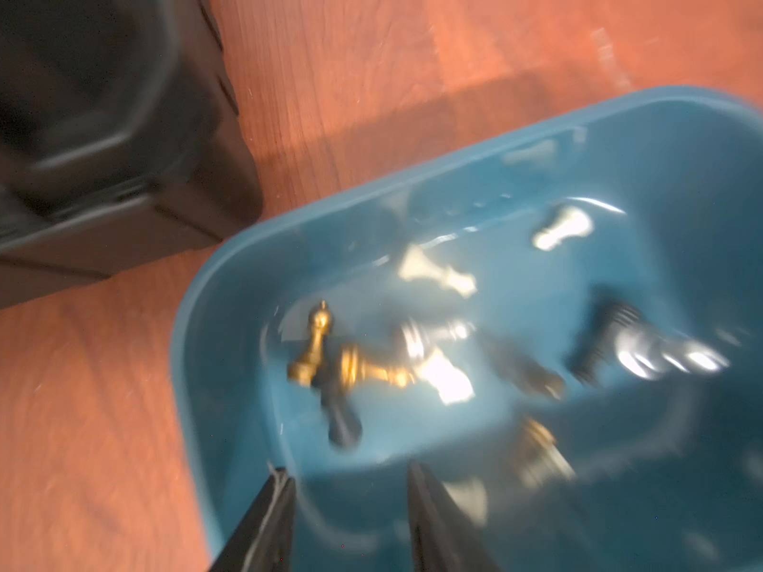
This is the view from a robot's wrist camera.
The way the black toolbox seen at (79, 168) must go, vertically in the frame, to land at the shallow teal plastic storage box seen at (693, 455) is down.
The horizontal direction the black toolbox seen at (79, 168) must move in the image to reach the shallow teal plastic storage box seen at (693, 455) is right.
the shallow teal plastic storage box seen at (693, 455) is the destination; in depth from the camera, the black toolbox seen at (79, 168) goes farther
